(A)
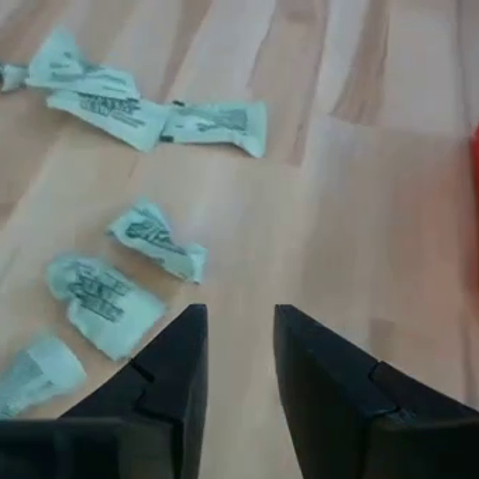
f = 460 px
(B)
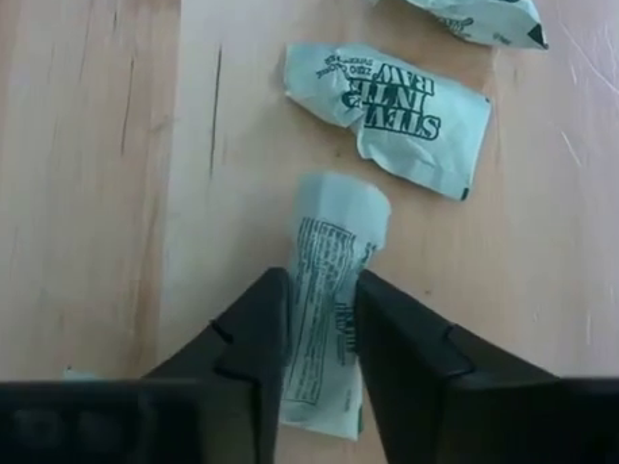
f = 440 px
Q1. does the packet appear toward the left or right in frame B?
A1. right

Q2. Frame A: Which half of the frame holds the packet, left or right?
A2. left

